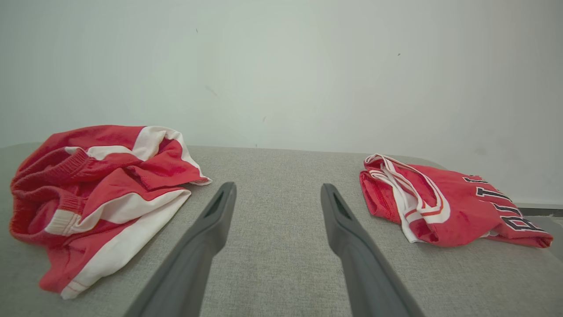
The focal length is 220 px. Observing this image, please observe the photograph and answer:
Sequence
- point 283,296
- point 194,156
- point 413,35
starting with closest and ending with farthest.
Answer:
point 283,296 < point 194,156 < point 413,35

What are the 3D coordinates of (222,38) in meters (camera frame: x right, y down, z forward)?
(-0.159, -0.328, 0.596)

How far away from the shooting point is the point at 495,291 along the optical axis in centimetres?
19.3

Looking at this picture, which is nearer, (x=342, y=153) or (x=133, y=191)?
(x=133, y=191)

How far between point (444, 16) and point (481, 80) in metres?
0.223

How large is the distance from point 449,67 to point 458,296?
2.102 ft

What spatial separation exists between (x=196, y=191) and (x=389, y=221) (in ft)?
0.827

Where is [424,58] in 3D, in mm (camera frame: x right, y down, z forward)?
(402, -273, 591)

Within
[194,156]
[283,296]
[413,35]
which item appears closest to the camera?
[283,296]

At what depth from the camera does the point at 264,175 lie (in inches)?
13.69

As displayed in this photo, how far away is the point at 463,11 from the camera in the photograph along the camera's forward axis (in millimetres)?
533

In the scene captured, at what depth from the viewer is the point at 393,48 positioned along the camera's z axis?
1.918 ft

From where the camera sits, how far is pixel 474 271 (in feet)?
0.692

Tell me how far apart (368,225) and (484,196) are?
183mm

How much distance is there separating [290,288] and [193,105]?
63.9cm

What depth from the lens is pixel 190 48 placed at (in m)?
0.612

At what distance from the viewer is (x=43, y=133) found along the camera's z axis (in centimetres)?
77.0

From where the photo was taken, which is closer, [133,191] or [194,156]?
[133,191]

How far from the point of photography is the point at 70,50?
0.627 m

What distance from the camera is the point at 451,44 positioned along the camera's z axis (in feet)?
1.871

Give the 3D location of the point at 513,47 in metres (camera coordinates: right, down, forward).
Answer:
(0.645, -0.302, 0.557)

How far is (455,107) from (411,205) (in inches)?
22.67

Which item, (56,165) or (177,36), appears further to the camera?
(177,36)
